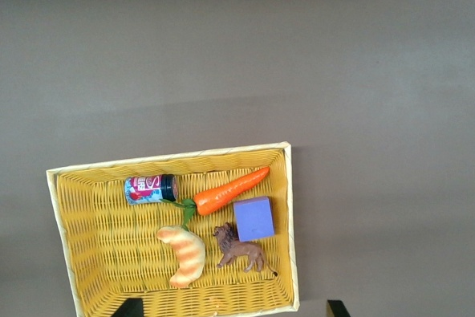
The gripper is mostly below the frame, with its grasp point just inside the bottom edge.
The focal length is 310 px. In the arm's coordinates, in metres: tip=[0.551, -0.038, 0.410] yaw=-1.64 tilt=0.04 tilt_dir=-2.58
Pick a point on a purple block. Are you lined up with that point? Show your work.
Purple block: at (254, 219)
Where the gripper would land: (245, 194)
Gap right in the picture ~ 0.015 m
Gap up in the picture ~ -0.034 m
Picture right, in the arm's axes = (cos(yaw), sin(yaw)) = (cos(-1.64), sin(-1.64)) = (-0.069, -0.998)
Picture up, in the arm's axes = (-sin(yaw), cos(yaw)) = (0.998, -0.069)
Move = gap right * picture right + gap up * picture up = 0.015 * (-0.069, -0.998) + (-0.034) * (0.998, -0.069) = (-0.035, -0.013) m
Goal = tip + move = (0.551, -0.038) + (-0.035, -0.013) = (0.516, -0.051) m
Length of the move = sqrt((-0.035)**2 + (-0.013)**2) = 0.037 m
Lined up (within 0.02 m)? 0.037 >= 0.02, so no
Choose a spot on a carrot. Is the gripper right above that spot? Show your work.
Carrot: at (231, 191)
Where the gripper would land: (245, 194)
Gap right in the picture ~ -0.024 m
Gap up in the picture ~ 0.009 m
Picture right, in the arm's axes = (cos(yaw), sin(yaw)) = (cos(-1.64), sin(-1.64)) = (-0.069, -0.998)
Picture up, in the arm's axes = (-sin(yaw), cos(yaw)) = (0.998, -0.069)
Move = gap right * picture right + gap up * picture up = -0.024 * (-0.069, -0.998) + 0.009 * (0.998, -0.069) = (0.011, 0.023) m
Goal = tip + move = (0.551, -0.038) + (0.011, 0.023) = (0.562, -0.015) m
Length of the move = sqrt(0.011**2 + 0.023**2) = 0.025 m
Lined up (within 0.02 m)? 0.025 >= 0.02, so no
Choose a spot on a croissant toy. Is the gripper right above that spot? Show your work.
Croissant toy: at (182, 255)
Where the gripper would land: (245, 194)
Gap right in the picture ~ -0.110 m
Gap up in the picture ~ -0.101 m
Picture right, in the arm's axes = (cos(yaw), sin(yaw)) = (cos(-1.64), sin(-1.64)) = (-0.069, -0.998)
Picture up, in the arm's axes = (-sin(yaw), cos(yaw)) = (0.998, -0.069)
Move = gap right * picture right + gap up * picture up = -0.110 * (-0.069, -0.998) + (-0.101) * (0.998, -0.069) = (-0.093, 0.117) m
Goal = tip + move = (0.551, -0.038) + (-0.093, 0.117) = (0.458, 0.079) m
Length of the move = sqrt((-0.093)**2 + 0.117**2) = 0.149 m
Lined up (within 0.02 m)? 0.149 >= 0.02, so no
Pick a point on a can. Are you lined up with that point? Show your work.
Can: at (148, 189)
Where the gripper would land: (245, 194)
Gap right in the picture ~ -0.158 m
Gap up in the picture ~ 0.017 m
Picture right, in the arm's axes = (cos(yaw), sin(yaw)) = (cos(-1.64), sin(-1.64)) = (-0.069, -0.998)
Picture up, in the arm's axes = (-sin(yaw), cos(yaw)) = (0.998, -0.069)
Move = gap right * picture right + gap up * picture up = -0.158 * (-0.069, -0.998) + 0.017 * (0.998, -0.069) = (0.028, 0.157) m
Goal = tip + move = (0.551, -0.038) + (0.028, 0.157) = (0.579, 0.119) m
Length of the move = sqrt(0.028**2 + 0.157**2) = 0.159 m
Lined up (within 0.02 m)? 0.159 >= 0.02, so no
